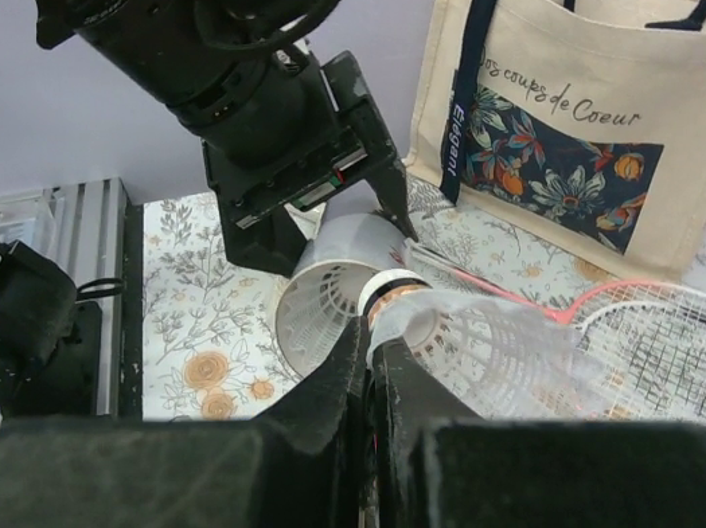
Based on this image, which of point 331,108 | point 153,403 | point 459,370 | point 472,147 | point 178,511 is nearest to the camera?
point 178,511

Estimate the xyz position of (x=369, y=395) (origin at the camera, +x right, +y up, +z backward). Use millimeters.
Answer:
(3, -24, -97)

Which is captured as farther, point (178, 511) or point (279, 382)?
point (279, 382)

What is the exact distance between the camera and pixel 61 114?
1.976 feet

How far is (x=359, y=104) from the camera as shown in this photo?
0.953 ft

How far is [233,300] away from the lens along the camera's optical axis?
1.742 feet

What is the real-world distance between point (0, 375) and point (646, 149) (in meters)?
0.530

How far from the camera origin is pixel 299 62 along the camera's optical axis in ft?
0.939

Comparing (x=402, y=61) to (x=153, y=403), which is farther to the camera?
(x=402, y=61)

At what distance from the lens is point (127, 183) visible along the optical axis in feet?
2.246

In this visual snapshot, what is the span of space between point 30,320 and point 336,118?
0.255 meters

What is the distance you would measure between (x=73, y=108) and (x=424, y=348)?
57.4 cm

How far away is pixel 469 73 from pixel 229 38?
34.6 centimetres

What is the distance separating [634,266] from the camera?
0.525 metres

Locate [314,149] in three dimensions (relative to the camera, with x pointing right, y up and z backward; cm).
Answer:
(-2.0, 5.8, -27.0)

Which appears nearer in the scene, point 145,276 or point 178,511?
point 178,511

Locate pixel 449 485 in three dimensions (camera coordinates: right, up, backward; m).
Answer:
(0.006, -0.013, -0.031)

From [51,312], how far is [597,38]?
447 millimetres

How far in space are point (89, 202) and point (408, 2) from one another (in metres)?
0.446

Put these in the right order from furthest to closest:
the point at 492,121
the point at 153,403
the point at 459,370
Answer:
the point at 492,121 > the point at 153,403 > the point at 459,370

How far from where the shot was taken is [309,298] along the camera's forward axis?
24.9cm

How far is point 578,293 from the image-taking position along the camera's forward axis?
1.728ft

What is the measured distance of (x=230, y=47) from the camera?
8.70 inches
